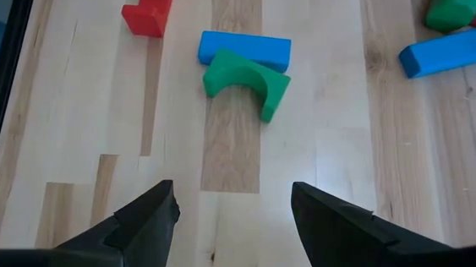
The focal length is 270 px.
Query: left or right for the green arch
Format: JSON
Result: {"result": "right"}
Query: Is it a move to the right to line the TCP up with the blue bar? Format: JSON
Result: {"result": true}
